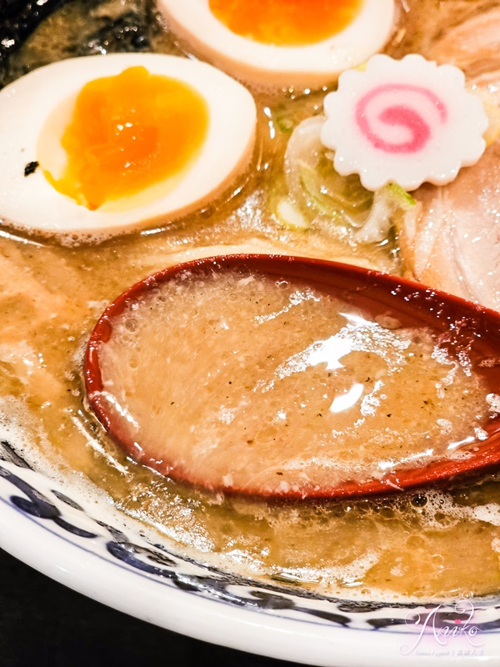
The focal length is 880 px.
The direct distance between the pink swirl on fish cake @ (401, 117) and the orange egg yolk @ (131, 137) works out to 5.7 cm.
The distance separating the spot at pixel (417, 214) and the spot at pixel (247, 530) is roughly 7.4 cm.
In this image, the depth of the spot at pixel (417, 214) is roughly 18.1 cm.
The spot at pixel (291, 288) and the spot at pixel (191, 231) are 3.0 cm apart.
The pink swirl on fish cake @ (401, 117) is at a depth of 18.5 cm.
